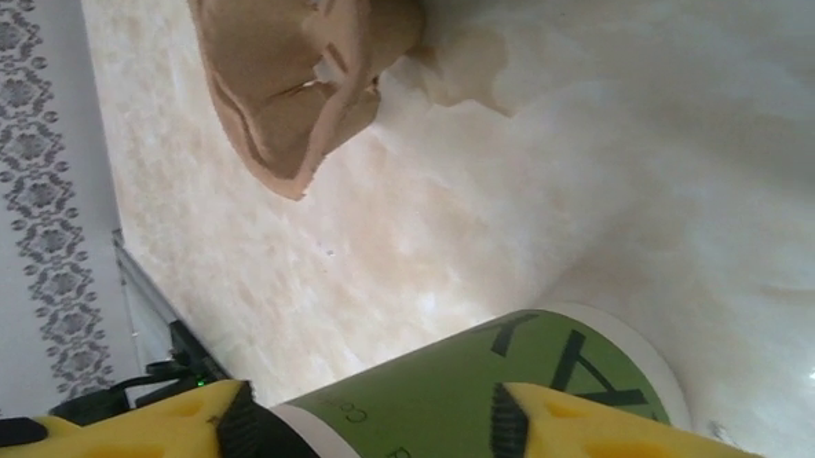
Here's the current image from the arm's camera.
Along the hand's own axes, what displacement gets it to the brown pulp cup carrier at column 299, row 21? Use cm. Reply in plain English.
To get to the brown pulp cup carrier: 3.2 cm left, 4.2 cm up and 17.6 cm forward.

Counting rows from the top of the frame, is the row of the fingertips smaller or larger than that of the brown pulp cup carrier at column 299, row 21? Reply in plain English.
The row number is larger for the fingertips.

